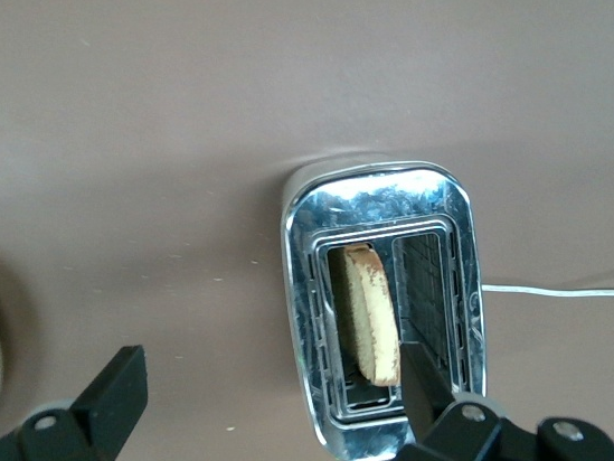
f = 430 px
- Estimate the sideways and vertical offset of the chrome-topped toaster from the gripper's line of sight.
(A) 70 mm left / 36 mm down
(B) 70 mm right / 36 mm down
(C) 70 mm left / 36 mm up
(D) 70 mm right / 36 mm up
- (D)
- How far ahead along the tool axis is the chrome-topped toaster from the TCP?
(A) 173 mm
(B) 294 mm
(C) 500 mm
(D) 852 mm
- (A)
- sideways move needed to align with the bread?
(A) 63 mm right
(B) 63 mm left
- (A)
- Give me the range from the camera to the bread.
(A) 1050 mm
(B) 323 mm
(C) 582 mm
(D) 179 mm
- (B)
